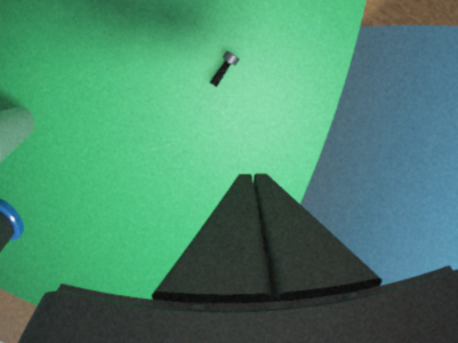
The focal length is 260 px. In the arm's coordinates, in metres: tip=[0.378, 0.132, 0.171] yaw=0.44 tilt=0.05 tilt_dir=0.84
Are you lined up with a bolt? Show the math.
Bolt: pixel (224, 68)
Where the gripper would land: (229, 94)
Gap right in the image ≈ -0.005 m
Gap up in the image ≈ 0.033 m
Image right, in the arm's axes = (cos(yaw), sin(yaw)) = (cos(0.44), sin(0.44)) = (0.905, 0.426)
Image up, in the arm's axes = (-sin(yaw), cos(yaw)) = (-0.426, 0.905)
Move = gap right × image right + gap up × image up = -0.005 × (0.905, 0.426) + 0.033 × (-0.426, 0.905) = (-0.019, 0.028) m
New position = tip + move = (0.378, 0.132) + (-0.019, 0.028) = (0.359, 0.160) m
Distance to move = √((-0.019)² + 0.028²) = 0.034 m
Lined up (within 0.02 m)? 0.034 ≥ 0.02, so no
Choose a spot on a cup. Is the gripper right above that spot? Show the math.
Cup: pixel (5, 132)
Where the gripper would land: (229, 94)
Gap right in the image ≈ -0.278 m
Gap up in the image ≈ -0.013 m
Image right, in the arm's axes = (cos(yaw), sin(yaw)) = (cos(0.44), sin(0.44)) = (0.905, 0.426)
Image up, in the arm's axes = (-sin(yaw), cos(yaw)) = (-0.426, 0.905)
Move = gap right × image right + gap up × image up = -0.278 × (0.905, 0.426) + (-0.013) × (-0.426, 0.905) = (-0.246, -0.130) m
New position = tip + move = (0.378, 0.132) + (-0.246, -0.130) = (0.132, 0.002) m
Distance to move = √((-0.246)² + (-0.130)²) = 0.278 m
Lined up (within 0.02 m)? 0.278 ≥ 0.02, so no
